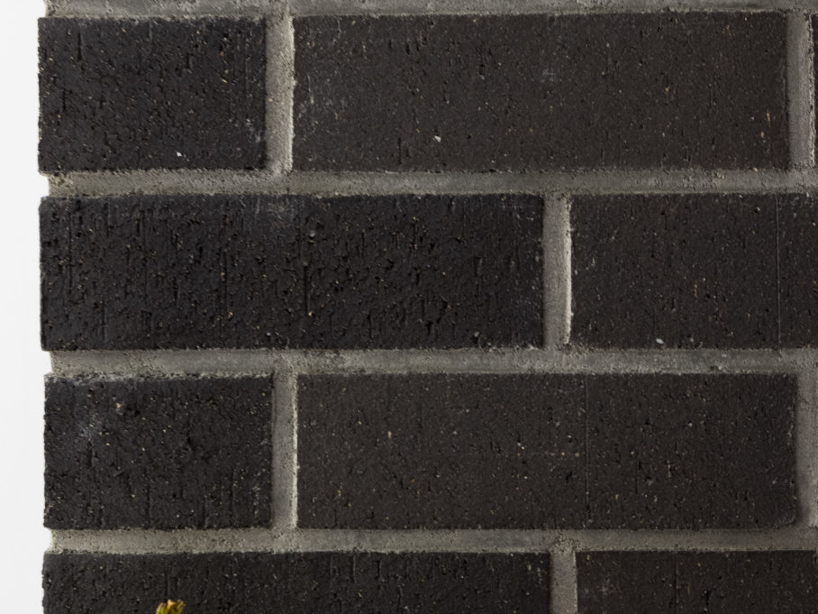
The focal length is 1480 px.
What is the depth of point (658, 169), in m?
0.579
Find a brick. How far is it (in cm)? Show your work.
Pixel: (293, 274)
Edges: (47, 274), (540, 270)
Span in pixels = sqrt((540 - 47)^2 + (274 - 270)^2) = 493 px
Actual span: about 19.4 cm
Depth = focal length * actual span / span in pixels = 1480 * 19.4 / 493 = 58.2 cm
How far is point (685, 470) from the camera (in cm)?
57.8
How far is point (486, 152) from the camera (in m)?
0.579
